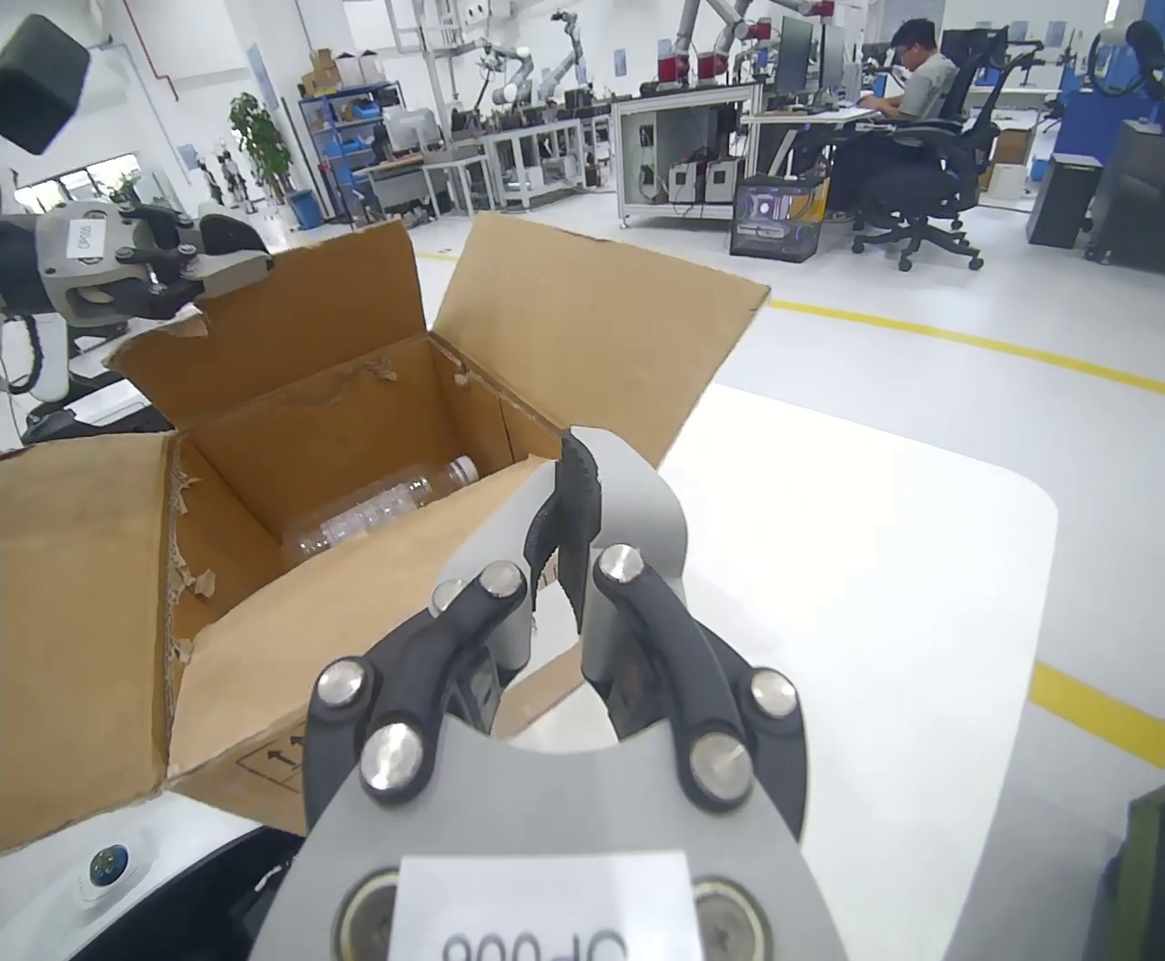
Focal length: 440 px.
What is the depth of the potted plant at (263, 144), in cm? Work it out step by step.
Physical size ≈ 125.4 cm
Edges: (238, 96), (288, 191)
Size in the image = √((288 − 238)² + (191 − 96)²) = 107 px
Depth = focal length × physical size / size in the image = 440 × 125.4 / 107 = 515.7 cm
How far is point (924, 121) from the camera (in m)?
2.241
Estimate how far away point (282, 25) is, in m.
4.430
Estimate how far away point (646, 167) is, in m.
3.262
